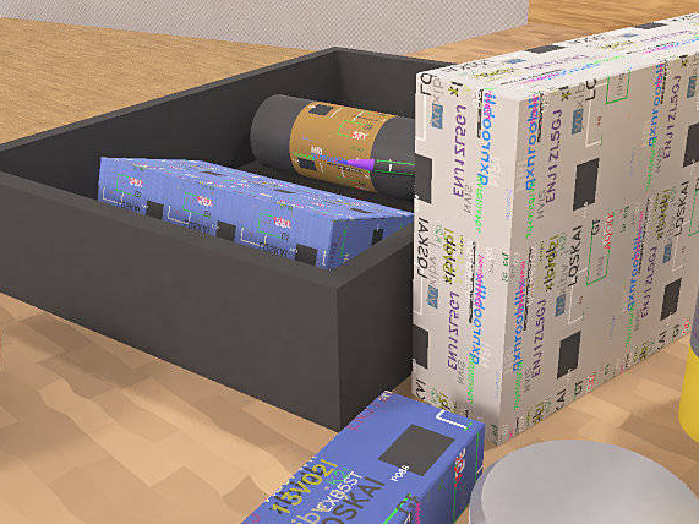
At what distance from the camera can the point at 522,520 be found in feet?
1.01

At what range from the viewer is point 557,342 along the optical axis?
16.03 inches

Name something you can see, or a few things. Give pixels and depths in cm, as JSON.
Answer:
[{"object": "box", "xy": [567, 209], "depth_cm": 37.8}]

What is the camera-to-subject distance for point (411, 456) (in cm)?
34.4

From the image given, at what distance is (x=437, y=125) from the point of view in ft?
1.23

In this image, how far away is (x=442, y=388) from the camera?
42.3 centimetres

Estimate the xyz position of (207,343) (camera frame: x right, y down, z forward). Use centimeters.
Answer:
(-7.1, 4.1, 45.0)

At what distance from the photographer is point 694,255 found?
46.7 centimetres

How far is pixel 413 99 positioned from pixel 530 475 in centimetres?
51.0

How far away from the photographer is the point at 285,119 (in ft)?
2.28

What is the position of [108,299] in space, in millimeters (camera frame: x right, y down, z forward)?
(-130, 20, 488)

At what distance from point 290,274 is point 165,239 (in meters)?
0.08

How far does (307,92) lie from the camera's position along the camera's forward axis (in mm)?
799
